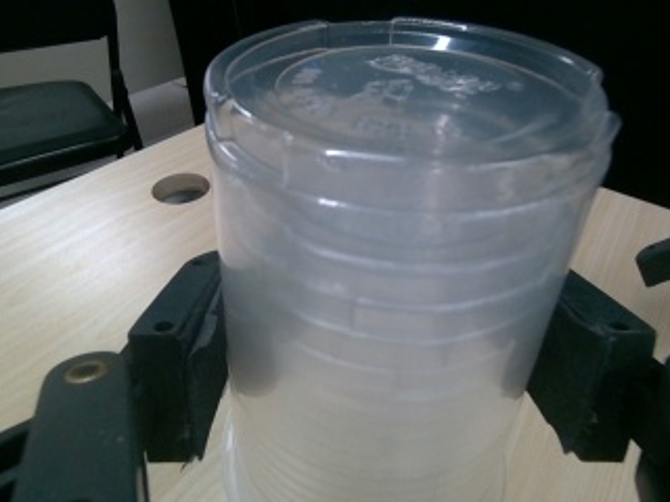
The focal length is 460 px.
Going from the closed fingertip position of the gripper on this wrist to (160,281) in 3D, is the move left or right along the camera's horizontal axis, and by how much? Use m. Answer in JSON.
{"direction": "left", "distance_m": 0.125}

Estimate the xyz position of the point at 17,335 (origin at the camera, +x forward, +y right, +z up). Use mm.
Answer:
(264, -190, -51)

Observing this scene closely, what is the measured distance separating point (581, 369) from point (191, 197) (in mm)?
354

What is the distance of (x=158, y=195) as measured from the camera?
383 mm

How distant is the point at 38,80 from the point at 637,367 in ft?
5.12

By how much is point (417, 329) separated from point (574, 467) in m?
0.21

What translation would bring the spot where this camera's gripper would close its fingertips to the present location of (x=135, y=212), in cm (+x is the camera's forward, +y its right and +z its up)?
(24.8, -16.8, 3.9)

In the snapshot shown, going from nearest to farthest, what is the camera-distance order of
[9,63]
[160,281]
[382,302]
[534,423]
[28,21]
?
[382,302] → [534,423] → [160,281] → [28,21] → [9,63]

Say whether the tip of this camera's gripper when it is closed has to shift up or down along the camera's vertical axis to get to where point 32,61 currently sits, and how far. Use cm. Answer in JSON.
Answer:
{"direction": "up", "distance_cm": 53.6}

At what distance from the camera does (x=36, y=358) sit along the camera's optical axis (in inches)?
9.98

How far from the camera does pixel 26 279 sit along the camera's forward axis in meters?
0.30

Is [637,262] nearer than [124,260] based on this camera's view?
Yes

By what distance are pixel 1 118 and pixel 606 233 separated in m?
1.16

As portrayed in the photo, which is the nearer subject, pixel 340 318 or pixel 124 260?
pixel 340 318

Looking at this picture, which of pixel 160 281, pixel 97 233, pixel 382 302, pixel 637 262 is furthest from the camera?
pixel 97 233

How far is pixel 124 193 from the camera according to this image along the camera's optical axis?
0.38 m

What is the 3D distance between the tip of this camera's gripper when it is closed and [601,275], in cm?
28.8

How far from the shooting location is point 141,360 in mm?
69

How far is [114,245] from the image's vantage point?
0.33 m

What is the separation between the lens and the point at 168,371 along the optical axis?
6.9 centimetres

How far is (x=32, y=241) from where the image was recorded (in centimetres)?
32.9

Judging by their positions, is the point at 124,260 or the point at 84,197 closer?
the point at 124,260

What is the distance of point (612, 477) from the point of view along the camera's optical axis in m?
0.22

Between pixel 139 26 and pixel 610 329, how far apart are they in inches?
68.77

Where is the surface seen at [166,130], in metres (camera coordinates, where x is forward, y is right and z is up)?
(1.591, -0.598, 0.427)

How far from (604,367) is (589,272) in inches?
11.79

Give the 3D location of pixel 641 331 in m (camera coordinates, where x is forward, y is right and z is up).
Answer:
(0.069, 0.046, -0.012)
